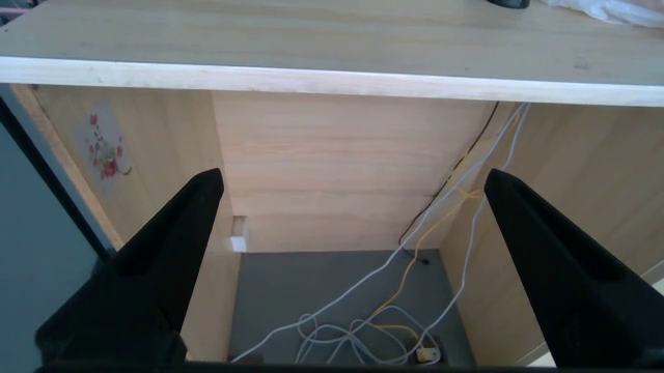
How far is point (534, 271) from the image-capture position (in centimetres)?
10.1

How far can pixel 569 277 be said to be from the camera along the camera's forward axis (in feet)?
0.283

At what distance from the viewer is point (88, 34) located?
244 mm

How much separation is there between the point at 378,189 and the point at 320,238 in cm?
29.5

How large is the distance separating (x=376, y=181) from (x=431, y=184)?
0.172 meters

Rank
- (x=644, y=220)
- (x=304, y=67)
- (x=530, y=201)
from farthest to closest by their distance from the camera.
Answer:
(x=644, y=220) → (x=304, y=67) → (x=530, y=201)

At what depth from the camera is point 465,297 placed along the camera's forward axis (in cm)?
109.1

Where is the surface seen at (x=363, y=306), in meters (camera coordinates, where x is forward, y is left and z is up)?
(1.107, -0.106, -0.366)

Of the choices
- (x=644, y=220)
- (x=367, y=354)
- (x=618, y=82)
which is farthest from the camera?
(x=367, y=354)

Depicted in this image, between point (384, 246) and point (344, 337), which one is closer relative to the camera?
point (344, 337)

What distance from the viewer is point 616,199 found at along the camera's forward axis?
0.599 m

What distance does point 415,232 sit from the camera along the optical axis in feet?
3.902

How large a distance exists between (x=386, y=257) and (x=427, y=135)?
0.508m

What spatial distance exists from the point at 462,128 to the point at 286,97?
1.503 feet

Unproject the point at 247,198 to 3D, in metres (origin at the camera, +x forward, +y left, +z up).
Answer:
(1.007, 0.248, -0.013)

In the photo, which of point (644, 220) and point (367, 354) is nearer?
point (644, 220)

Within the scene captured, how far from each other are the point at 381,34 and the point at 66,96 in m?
0.281

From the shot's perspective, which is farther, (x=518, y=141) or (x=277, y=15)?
(x=518, y=141)

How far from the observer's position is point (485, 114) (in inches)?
33.62

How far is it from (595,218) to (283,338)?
85.1 cm

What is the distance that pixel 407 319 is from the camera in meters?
1.095

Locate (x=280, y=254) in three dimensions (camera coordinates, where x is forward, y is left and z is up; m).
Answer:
(1.188, 0.176, -0.211)

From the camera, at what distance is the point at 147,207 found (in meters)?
0.459
